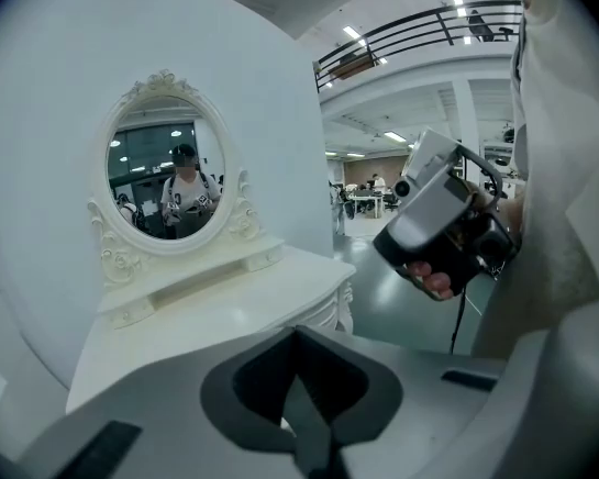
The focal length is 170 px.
The distance between the camera and pixel (199, 181) comes out to 59.2 cm.
The distance from the camera to pixel (268, 242) is 72.4 cm.
Of the two, pixel (141, 270) and pixel (375, 158), the farther is pixel (375, 158).
The image puts pixel (324, 97) at a depth of 266.9 cm.
Pixel (259, 155) appears at a camera distance of 71.7 cm.
As far as I can tell, pixel (190, 140) is 53.4 cm from the camera.
